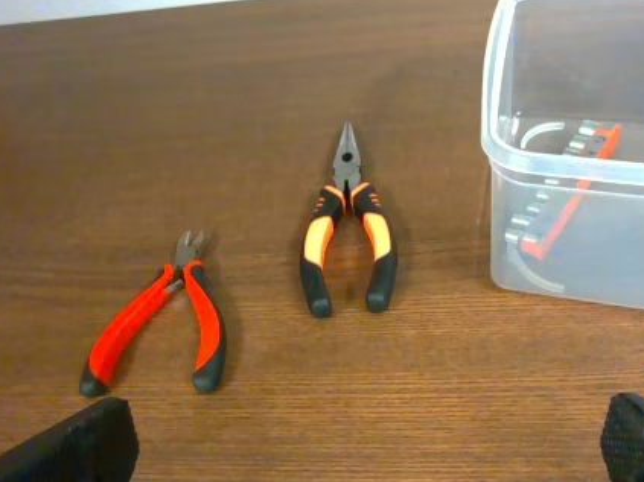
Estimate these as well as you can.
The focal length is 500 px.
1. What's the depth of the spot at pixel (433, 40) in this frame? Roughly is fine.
449 millimeters
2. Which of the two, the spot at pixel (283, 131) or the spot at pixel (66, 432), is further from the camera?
The spot at pixel (283, 131)
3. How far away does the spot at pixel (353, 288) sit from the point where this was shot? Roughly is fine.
275 millimeters
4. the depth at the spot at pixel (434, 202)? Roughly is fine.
308 millimeters
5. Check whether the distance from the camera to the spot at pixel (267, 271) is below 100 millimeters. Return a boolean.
False
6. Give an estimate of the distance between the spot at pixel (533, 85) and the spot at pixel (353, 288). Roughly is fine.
191 millimeters
